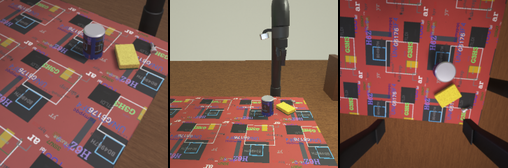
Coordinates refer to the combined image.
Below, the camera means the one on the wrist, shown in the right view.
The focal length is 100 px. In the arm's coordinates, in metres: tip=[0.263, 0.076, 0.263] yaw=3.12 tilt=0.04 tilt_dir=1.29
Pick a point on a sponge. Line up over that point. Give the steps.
Sponge: pixel (447, 95)
Going straight down, the gripper lands at: (423, 81)
Offset right in the image ≈ 0.109 m
Offset up in the image ≈ -0.062 m
Image right, in the arm's axes = (cos(yaw), sin(yaw)) = (cos(3.12), sin(3.12)) = (-1.000, 0.022)
Image up, in the arm's axes = (-sin(yaw), cos(yaw)) = (-0.022, -1.000)
Move = offset right × image right + offset up × image up = 0.109 × (-1.000, 0.022) + (-0.062) × (-0.022, -1.000) = (-0.108, 0.064) m
Target = tip + move = (0.263, 0.076) + (-0.108, 0.064) = (0.155, 0.140) m
Distance to move = √((-0.108)² + 0.064²) = 0.126 m
Lined up before moving (within 0.02 m)? 0.126 ≥ 0.02, so no
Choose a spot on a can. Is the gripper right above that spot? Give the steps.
Can: pixel (444, 71)
Going straight down, the gripper lands at: (423, 81)
Offset right in the image ≈ 0.073 m
Offset up in the image ≈ 0.053 m
Image right, in the arm's axes = (cos(yaw), sin(yaw)) = (cos(3.12), sin(3.12)) = (-1.000, 0.022)
Image up, in the arm's axes = (-sin(yaw), cos(yaw)) = (-0.022, -1.000)
Move = offset right × image right + offset up × image up = 0.073 × (-1.000, 0.022) + 0.053 × (-0.022, -1.000) = (-0.074, -0.051) m
Target = tip + move = (0.263, 0.076) + (-0.074, -0.051) = (0.189, 0.025) m
Distance to move = √((-0.074)² + (-0.051)²) = 0.090 m
Lined up (within 0.02 m)? 0.090 ≥ 0.02, so no
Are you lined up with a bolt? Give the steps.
Bolt: pixel (465, 109)
Going straight down, the gripper lands at: (423, 81)
Offset right in the image ≈ 0.201 m
Offset up in the image ≈ -0.136 m
Image right, in the arm's axes = (cos(yaw), sin(yaw)) = (cos(3.12), sin(3.12)) = (-1.000, 0.022)
Image up, in the arm's axes = (-sin(yaw), cos(yaw)) = (-0.022, -1.000)
Move = offset right × image right + offset up × image up = 0.201 × (-1.000, 0.022) + (-0.136) × (-0.022, -1.000) = (-0.198, 0.140) m
Target = tip + move = (0.263, 0.076) + (-0.198, 0.140) = (0.065, 0.216) m
Distance to move = √((-0.198)² + 0.140²) = 0.242 m
Lined up (within 0.02 m)? 0.242 ≥ 0.02, so no
